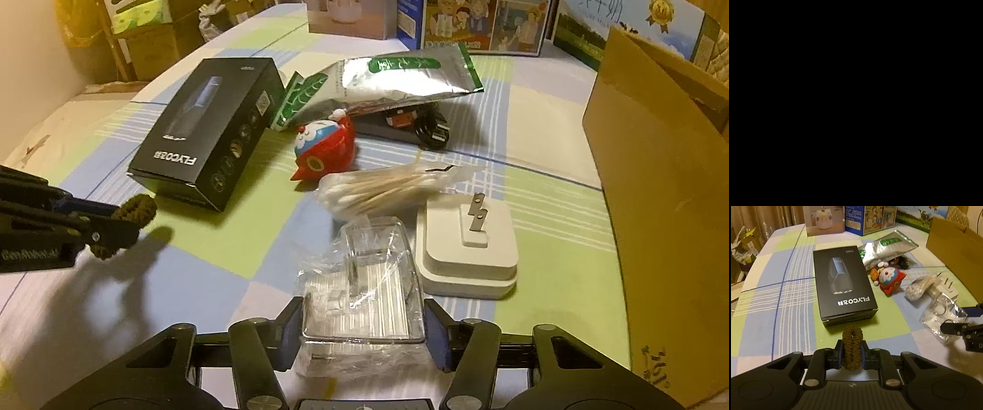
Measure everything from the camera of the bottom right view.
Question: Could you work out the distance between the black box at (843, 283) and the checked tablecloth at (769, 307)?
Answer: ~157 mm.

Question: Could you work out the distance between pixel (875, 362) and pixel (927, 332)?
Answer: ~157 mm.

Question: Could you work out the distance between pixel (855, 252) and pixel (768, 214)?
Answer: ~1185 mm.

